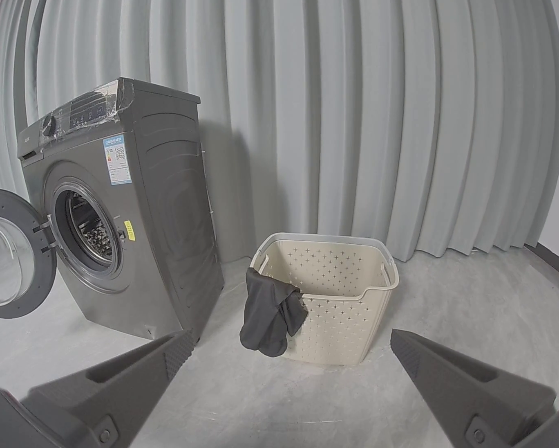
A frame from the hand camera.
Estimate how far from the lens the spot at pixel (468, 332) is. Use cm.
Around 60.3 cm.
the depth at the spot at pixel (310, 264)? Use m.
Looks like 0.736 m.
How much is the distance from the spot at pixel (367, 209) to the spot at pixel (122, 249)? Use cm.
That's roughly 101.5 cm.
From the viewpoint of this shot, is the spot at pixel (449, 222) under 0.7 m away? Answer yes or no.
no
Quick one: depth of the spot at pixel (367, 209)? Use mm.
Roughly 1008 mm from the viewpoint.
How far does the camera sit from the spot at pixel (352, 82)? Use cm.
Depth: 75.4 cm.
